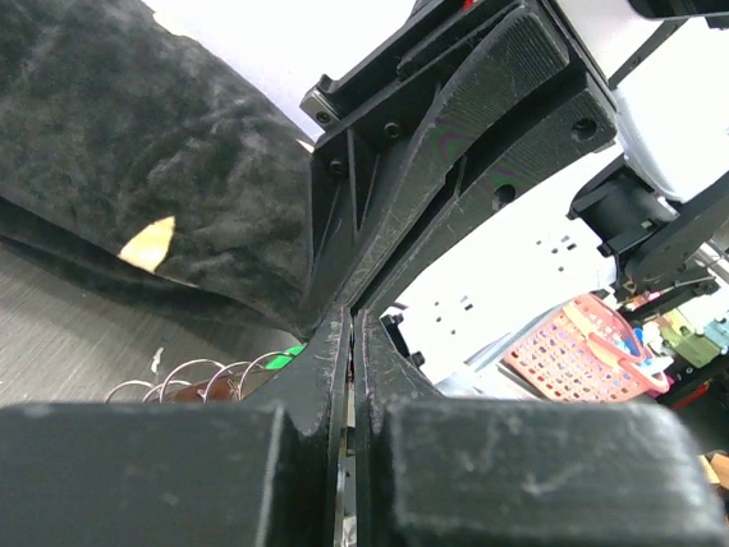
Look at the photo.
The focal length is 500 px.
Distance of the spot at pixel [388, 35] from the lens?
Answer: About 0.636 m from the camera.
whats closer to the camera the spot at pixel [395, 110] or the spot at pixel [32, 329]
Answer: The spot at pixel [395, 110], I think.
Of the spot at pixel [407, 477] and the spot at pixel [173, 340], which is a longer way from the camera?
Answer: That would be the spot at pixel [173, 340].
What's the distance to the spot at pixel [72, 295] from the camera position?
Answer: Estimated at 0.460 m.
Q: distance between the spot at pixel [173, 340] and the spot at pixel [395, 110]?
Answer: Best guess: 0.401 m.
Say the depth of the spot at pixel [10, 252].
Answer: I'd say 0.446 m.
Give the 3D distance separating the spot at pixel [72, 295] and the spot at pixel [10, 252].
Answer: Best guess: 0.065 m.
